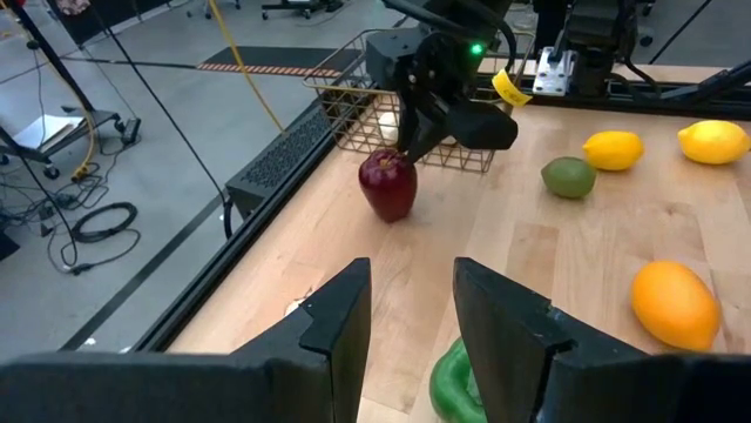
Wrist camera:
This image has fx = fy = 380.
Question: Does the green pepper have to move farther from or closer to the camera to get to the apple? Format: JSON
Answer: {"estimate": "farther"}

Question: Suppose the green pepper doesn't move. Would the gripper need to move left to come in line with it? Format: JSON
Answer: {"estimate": false}

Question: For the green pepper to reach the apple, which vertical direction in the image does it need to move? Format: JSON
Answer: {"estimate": "up"}

